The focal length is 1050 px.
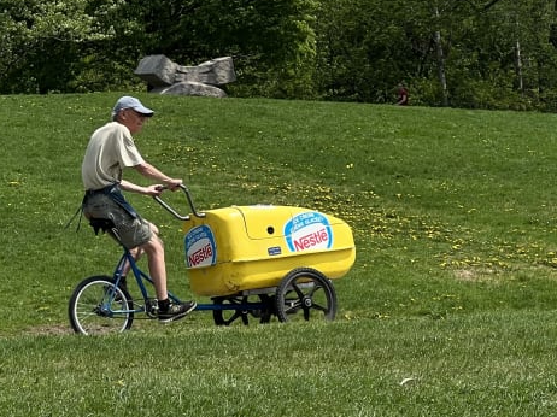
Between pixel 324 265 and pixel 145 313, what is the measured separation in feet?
6.05

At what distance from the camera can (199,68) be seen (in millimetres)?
33341

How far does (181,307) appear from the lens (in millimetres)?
9774

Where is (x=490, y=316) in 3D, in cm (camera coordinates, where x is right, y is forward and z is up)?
(221, 1099, -113)

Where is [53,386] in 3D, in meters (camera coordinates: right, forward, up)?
(-1.40, 6.68, -1.11)

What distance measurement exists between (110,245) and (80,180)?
4335 millimetres

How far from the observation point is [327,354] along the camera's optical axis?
317 inches

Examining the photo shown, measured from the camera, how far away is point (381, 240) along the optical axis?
17847 mm

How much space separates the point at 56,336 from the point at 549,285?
8.42 m

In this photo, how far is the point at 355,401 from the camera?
238 inches

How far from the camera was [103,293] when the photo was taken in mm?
9720

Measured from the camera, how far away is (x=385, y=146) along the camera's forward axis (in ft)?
80.8

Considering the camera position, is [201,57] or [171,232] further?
[201,57]

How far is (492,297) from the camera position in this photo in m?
14.6

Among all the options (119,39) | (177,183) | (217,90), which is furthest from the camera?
(119,39)

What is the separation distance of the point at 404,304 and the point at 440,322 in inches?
148

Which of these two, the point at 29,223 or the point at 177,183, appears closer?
the point at 177,183

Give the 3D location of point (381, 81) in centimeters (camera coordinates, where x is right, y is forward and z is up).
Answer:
(561, 5700, 692)

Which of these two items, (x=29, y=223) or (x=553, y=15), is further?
(x=553, y=15)

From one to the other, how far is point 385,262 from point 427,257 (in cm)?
83

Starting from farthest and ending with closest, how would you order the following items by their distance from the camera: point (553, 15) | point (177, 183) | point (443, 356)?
point (553, 15), point (177, 183), point (443, 356)

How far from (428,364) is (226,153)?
1653cm

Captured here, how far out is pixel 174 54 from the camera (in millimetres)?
44334
